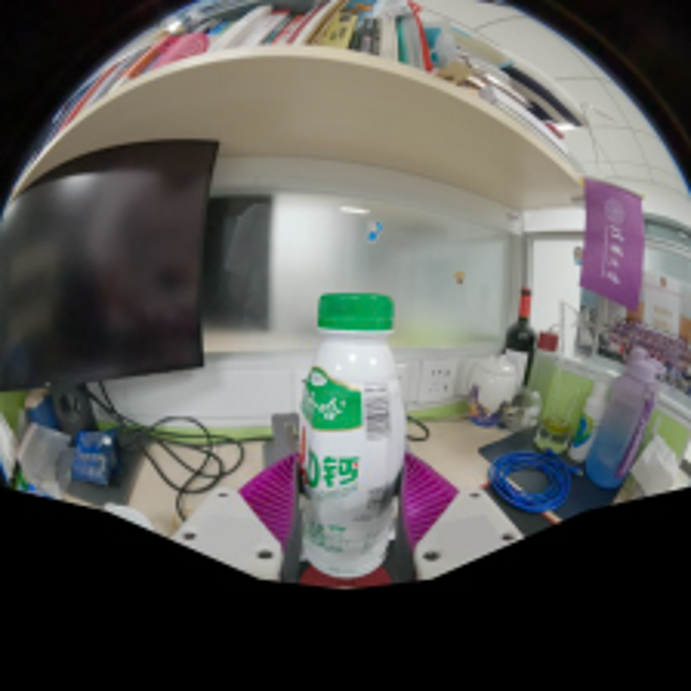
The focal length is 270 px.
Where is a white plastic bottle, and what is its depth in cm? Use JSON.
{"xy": [353, 414], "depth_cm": 10.4}
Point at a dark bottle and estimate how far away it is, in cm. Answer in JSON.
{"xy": [519, 343], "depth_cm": 47.2}
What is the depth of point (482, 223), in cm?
46.9
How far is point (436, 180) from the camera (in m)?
0.412
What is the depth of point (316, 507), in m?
0.110
